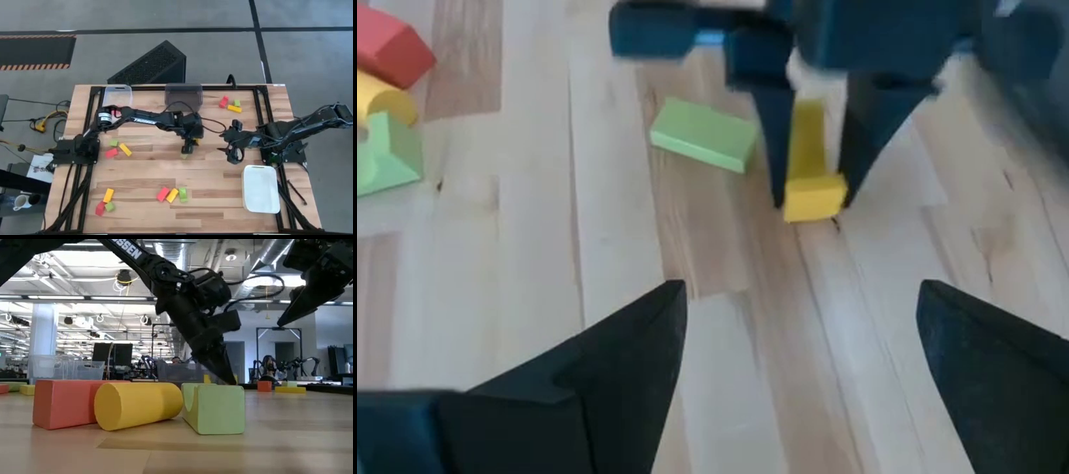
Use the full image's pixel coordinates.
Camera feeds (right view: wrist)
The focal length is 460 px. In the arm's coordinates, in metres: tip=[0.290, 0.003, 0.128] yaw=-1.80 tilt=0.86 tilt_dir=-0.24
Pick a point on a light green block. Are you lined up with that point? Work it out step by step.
Light green block: at (706, 134)
Spot straight below the gripper: (778, 389)
Error right in the image ~ -0.043 m
Error up in the image ~ 0.141 m
Image right, in the arm's axes = (cos(yaw), sin(yaw)) = (cos(-1.80), sin(-1.80)) = (-0.227, -0.974)
Image up, in the arm's axes = (-sin(yaw), cos(yaw)) = (0.974, -0.227)
Move = error right * image right + error up * image up = -0.043 * (-0.227, -0.974) + 0.141 * (0.974, -0.227) = (0.147, 0.010) m
Target = tip + move = (0.290, 0.003) + (0.147, 0.010) = (0.437, 0.013) m
Length of the move = sqrt(0.147**2 + 0.010**2) = 0.147 m
Lined up (within 0.02 m)? 0.147 >= 0.02, so no
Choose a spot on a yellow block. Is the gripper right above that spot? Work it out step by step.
Yellow block: at (809, 176)
Spot straight below the gripper: (778, 389)
Error right in the image ~ 0.014 m
Error up in the image ~ 0.101 m
Image right, in the arm's axes = (cos(yaw), sin(yaw)) = (cos(-1.80), sin(-1.80)) = (-0.227, -0.974)
Image up, in the arm's axes = (-sin(yaw), cos(yaw)) = (0.974, -0.227)
Move = error right * image right + error up * image up = 0.014 * (-0.227, -0.974) + 0.101 * (0.974, -0.227) = (0.095, -0.037) m
Target = tip + move = (0.290, 0.003) + (0.095, -0.037) = (0.385, -0.034) m
Length of the move = sqrt(0.095**2 + (-0.037)**2) = 0.102 m
Lined up (within 0.02 m)? 0.102 >= 0.02, so no
